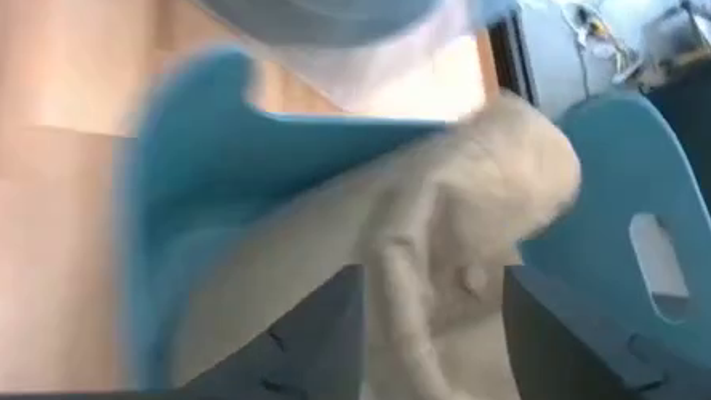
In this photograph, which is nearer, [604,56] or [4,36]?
[4,36]

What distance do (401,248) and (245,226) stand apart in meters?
0.098

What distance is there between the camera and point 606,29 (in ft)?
7.608

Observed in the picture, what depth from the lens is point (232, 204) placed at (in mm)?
250

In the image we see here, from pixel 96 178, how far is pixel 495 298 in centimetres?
17.4

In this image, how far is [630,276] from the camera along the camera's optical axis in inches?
11.37

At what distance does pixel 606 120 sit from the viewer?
27.3cm

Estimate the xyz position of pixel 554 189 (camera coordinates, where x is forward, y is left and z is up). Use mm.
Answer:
(202, -80, 4)

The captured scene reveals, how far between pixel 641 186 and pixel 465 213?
150 mm

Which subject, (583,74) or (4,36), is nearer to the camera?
(4,36)

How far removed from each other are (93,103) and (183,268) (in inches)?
3.29

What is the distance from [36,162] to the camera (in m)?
0.219

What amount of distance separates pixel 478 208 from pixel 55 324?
0.550ft

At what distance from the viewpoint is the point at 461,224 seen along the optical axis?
19.5cm

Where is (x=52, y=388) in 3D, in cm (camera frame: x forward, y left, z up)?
(19.9, 11.2, -7.0)

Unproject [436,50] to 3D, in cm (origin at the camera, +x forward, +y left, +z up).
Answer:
(25.6, -4.1, 7.5)

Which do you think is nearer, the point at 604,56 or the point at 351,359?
the point at 351,359

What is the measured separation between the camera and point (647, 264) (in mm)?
286

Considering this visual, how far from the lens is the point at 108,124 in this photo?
238 millimetres

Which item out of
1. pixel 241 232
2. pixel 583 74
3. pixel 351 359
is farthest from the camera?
pixel 583 74

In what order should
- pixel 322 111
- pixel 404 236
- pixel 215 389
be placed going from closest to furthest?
pixel 215 389 < pixel 404 236 < pixel 322 111

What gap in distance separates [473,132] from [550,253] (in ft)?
0.519

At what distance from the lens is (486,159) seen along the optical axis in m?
0.195
